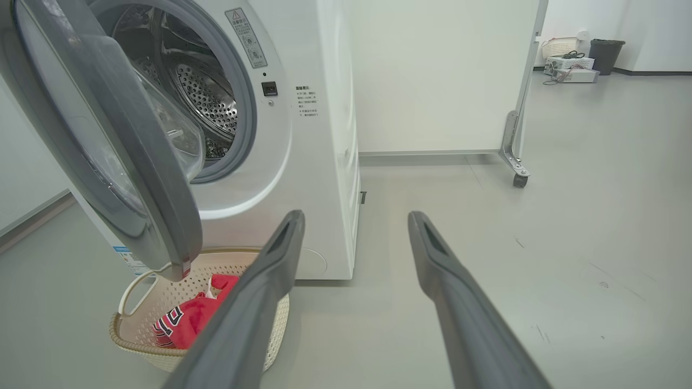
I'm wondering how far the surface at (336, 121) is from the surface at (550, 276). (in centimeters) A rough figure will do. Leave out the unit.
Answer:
56
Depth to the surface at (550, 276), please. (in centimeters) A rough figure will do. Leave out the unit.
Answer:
56
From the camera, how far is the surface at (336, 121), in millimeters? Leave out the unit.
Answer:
419
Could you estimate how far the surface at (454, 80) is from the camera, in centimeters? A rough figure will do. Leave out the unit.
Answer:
84
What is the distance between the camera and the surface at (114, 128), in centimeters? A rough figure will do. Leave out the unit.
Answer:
19
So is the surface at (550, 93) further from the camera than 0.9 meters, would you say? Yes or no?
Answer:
yes
